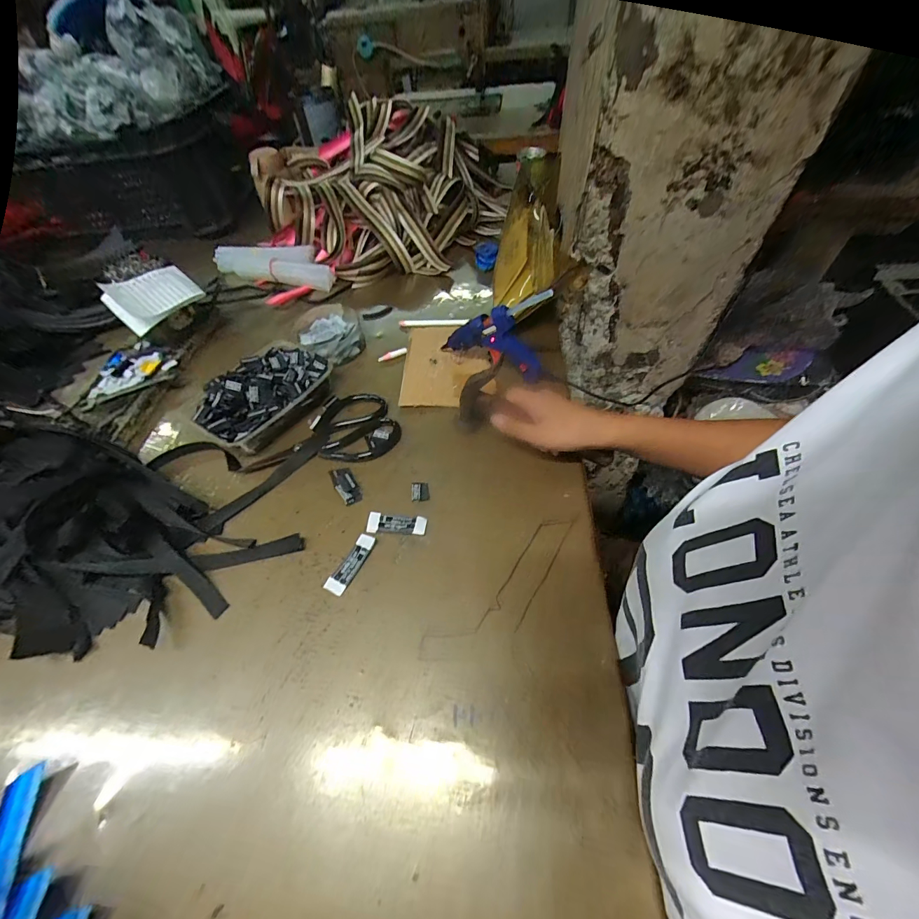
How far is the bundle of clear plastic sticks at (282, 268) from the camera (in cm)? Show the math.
Edge pixels: (213, 255), (334, 271)
True size: about 21.8 cm
Size in pixels = sqrt((334 - 213)^2 + (271 - 255)^2) = 122 px
Focal length: about 390 px
Depth = focal length * true size / size in pixels = 390 * 21.8 / 122 = 69.7 cm
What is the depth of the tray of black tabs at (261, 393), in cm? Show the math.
Edge pixels: (211, 436), (314, 353)
True size: about 17.0 cm
Size in pixels = sqrt((314 - 211)^2 + (436 - 353)^2) = 132 px
Depth = focal length * true size / size in pixels = 390 * 17.0 / 132 = 50.2 cm
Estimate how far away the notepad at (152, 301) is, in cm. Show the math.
Edge pixels: (114, 315), (184, 272)
True size: about 11.3 cm
Size in pixels = sqrt((184 - 114)^2 + (315 - 272)^2) = 82 px
Depth = focal length * true size / size in pixels = 390 * 11.3 / 82 = 53.7 cm
